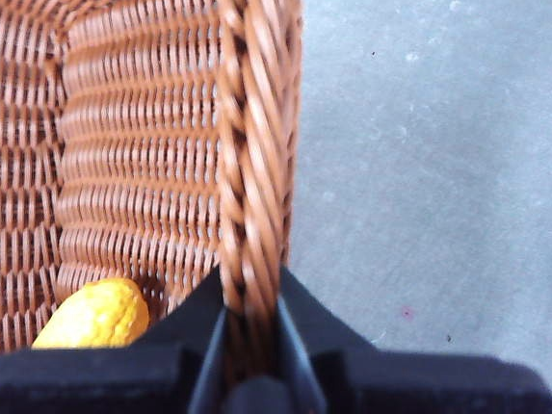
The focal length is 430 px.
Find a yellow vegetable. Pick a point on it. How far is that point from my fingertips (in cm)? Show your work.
Where the fingertips would meet: at (258, 285), depth: about 12.3 cm
Yellow vegetable: at (95, 314), depth: about 16.7 cm
Ahead = object depth - fingertip depth = 16.7 - 12.3 = 4.4 cm
Right of the fingertips: about -6.2 cm
Down from the fingertips: about 2.1 cm
Total distance = sqrt(ahead^2 + right^2 + down^2) = sqrt(4.4^2 + (-6.2)^2 + 2.1^2) = 7.9 cm
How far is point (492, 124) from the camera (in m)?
0.426
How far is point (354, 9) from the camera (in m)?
0.504
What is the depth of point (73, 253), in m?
0.220
